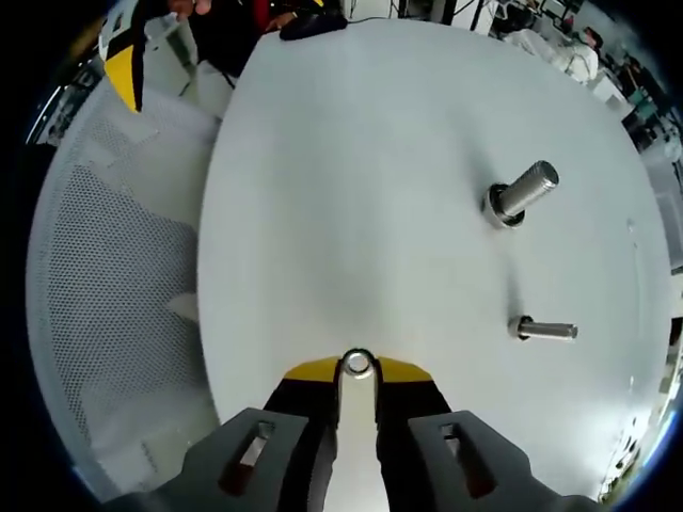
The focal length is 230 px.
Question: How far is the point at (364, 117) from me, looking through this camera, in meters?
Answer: 0.170 m.

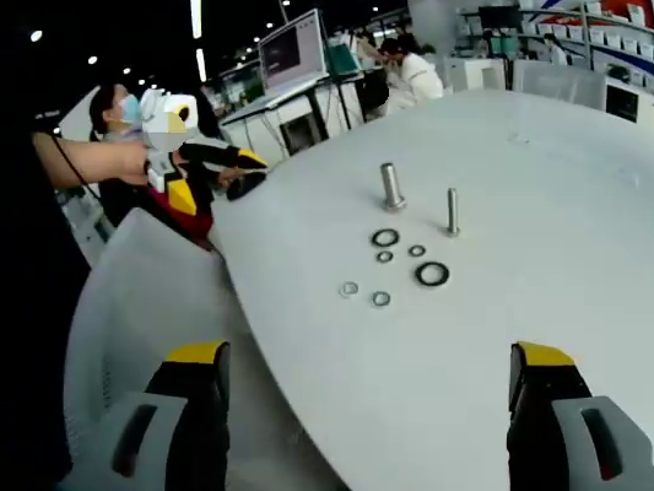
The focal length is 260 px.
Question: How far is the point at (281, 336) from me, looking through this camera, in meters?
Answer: 0.246 m.

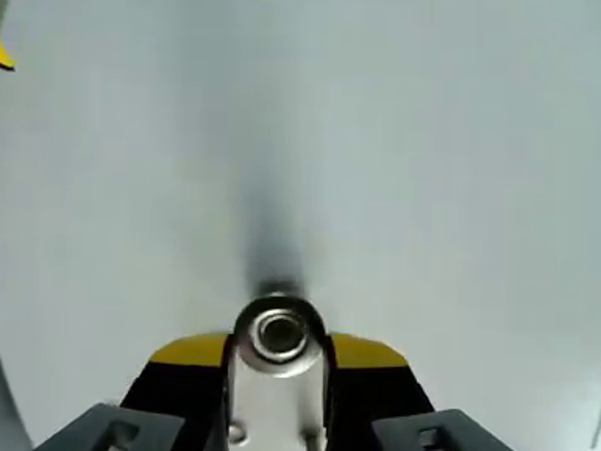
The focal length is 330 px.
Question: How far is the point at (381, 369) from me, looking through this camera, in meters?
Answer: 0.085 m.

